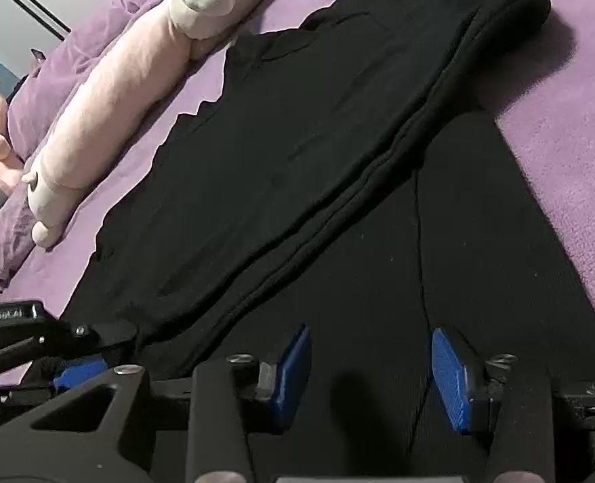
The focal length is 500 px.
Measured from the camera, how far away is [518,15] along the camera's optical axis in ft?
0.58

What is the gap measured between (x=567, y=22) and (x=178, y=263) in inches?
10.61

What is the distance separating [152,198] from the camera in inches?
18.06

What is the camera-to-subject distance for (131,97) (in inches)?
27.78

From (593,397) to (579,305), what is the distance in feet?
0.15

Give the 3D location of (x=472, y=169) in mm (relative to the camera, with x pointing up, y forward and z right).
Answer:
(26, 172, 62)

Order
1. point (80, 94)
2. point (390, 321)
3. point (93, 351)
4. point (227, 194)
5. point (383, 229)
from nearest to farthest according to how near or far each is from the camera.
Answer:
point (390, 321)
point (383, 229)
point (93, 351)
point (227, 194)
point (80, 94)

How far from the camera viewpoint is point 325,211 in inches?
9.02

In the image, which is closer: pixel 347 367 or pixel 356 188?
pixel 347 367

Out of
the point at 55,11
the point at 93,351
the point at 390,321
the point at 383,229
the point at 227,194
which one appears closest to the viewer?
the point at 390,321

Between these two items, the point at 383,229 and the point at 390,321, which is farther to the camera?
the point at 383,229

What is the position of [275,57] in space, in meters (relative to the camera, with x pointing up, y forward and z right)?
(0.157, 0.414, -0.022)

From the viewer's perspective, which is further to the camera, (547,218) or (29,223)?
(29,223)

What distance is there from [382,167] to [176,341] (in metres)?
0.15

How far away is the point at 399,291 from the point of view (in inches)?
6.44

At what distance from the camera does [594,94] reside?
148 millimetres

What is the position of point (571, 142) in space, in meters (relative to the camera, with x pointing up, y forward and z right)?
(0.033, 0.147, 0.090)

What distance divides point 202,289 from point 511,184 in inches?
7.18

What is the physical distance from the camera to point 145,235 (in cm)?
42.5

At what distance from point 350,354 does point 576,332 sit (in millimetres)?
74

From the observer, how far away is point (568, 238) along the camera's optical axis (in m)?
0.13

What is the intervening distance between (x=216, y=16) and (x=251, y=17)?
4.8 cm

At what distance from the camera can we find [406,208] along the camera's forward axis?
0.637 feet
